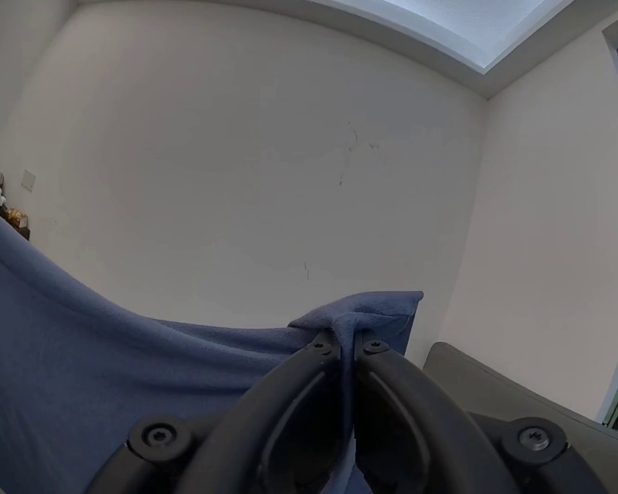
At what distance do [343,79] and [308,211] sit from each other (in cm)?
66.5

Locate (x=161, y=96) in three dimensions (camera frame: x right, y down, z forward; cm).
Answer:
(-75.1, -69.6, 102.5)

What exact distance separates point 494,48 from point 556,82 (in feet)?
1.801

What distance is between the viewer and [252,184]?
105.2 centimetres

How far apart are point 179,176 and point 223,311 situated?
1.935ft

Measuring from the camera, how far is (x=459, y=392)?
76.1 centimetres

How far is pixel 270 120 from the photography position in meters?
1.054

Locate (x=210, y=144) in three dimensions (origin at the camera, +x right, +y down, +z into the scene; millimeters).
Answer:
(-439, -427, 1041)

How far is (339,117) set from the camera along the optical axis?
106.9 centimetres

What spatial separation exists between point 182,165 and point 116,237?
458 millimetres

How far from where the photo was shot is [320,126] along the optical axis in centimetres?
106.5

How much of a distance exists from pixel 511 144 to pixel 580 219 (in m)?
0.556

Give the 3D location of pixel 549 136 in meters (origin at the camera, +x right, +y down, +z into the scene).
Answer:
(0.918, -0.413, 0.654)

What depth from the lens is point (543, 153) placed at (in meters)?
0.683

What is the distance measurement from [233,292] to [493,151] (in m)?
1.377

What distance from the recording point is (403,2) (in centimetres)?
96.2

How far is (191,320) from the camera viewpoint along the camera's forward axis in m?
1.038

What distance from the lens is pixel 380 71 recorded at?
1078 mm

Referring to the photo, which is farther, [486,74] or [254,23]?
[254,23]
